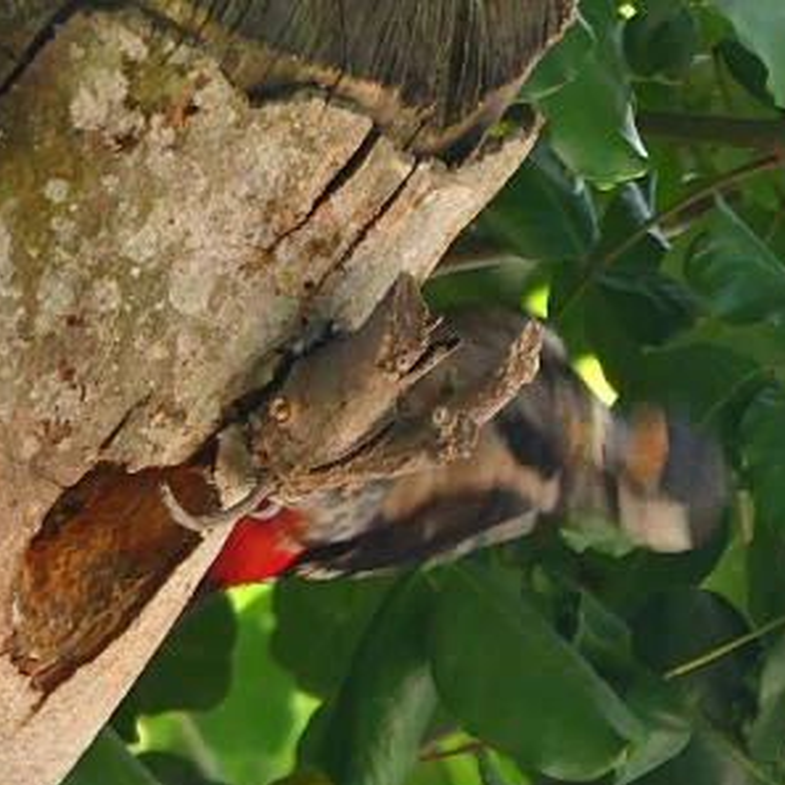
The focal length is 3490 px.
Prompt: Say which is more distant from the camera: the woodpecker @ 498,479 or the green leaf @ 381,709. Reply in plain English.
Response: Checking the woodpecker @ 498,479 against the green leaf @ 381,709, the farther from the camera turns out to be the green leaf.

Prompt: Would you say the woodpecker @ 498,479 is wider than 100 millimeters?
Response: No.

